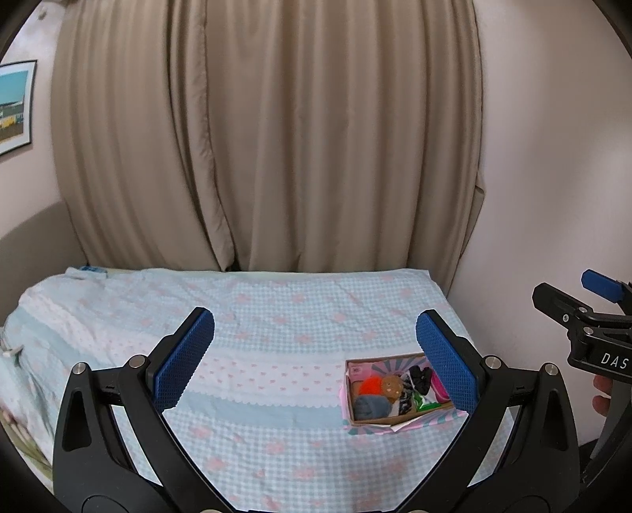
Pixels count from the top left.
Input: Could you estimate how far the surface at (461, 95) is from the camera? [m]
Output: Close to 0.671 m.
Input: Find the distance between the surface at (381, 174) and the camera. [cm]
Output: Roughly 85.7 cm from the viewpoint.
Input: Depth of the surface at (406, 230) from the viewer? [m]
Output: Roughly 0.956 m.
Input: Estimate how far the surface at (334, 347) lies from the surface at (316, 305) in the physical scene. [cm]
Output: About 18.2 cm, straight-line.
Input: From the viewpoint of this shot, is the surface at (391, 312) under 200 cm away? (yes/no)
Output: Yes
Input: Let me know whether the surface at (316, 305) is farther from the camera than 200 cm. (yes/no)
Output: No
